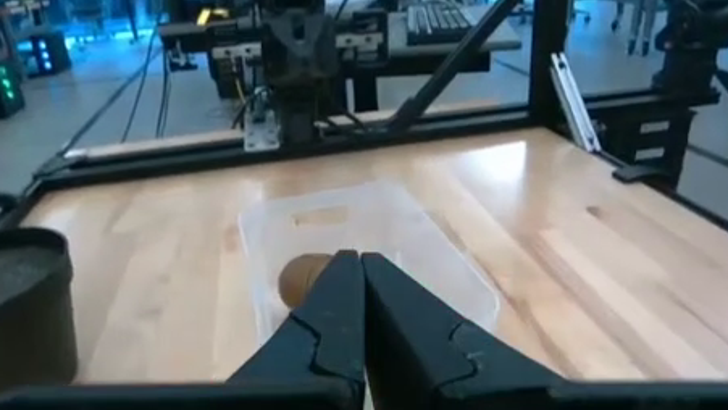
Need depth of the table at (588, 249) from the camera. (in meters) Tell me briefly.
Its depth is about 0.493 m.
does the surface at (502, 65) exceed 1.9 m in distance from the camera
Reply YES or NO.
NO
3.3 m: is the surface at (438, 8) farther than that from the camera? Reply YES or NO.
NO
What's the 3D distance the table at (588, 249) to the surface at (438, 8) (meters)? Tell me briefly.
Roughly 0.991 m in a straight line.
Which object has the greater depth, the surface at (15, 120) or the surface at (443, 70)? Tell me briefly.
The farther one is the surface at (15, 120).
